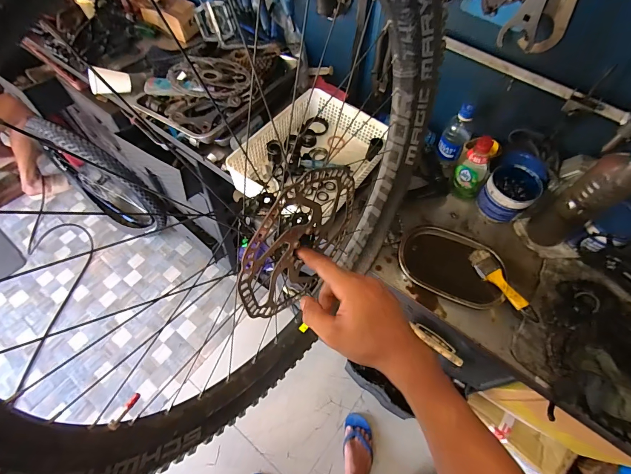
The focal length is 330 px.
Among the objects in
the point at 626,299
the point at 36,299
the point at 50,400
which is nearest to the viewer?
the point at 626,299

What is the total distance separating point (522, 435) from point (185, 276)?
148.8 centimetres

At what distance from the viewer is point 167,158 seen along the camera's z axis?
1081 millimetres

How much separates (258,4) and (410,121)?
63.3 cm

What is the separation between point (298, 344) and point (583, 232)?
0.606 m

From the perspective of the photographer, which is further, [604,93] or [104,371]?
[104,371]

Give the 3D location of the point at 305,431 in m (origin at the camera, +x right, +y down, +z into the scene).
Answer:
(-0.037, 0.754, 1.273)

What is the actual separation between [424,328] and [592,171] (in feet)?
1.408

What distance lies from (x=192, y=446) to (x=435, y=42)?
0.627m

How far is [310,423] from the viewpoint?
4.220 feet

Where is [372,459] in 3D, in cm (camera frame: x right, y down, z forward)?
(20.9, 81.0, 119.8)

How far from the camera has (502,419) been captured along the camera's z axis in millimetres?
893

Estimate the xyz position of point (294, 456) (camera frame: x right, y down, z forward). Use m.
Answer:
(-0.079, 0.819, 1.227)

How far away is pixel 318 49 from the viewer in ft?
2.910

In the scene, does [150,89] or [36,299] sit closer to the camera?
[150,89]

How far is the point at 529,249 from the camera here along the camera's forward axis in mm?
721

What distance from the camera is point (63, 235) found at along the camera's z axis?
64.69 inches

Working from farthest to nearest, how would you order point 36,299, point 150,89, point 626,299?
point 36,299
point 150,89
point 626,299

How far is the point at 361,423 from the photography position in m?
1.260

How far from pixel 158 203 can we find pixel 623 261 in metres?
1.528

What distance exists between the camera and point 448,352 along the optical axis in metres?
0.699

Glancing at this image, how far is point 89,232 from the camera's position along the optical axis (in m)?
1.660

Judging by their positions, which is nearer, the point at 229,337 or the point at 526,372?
the point at 526,372
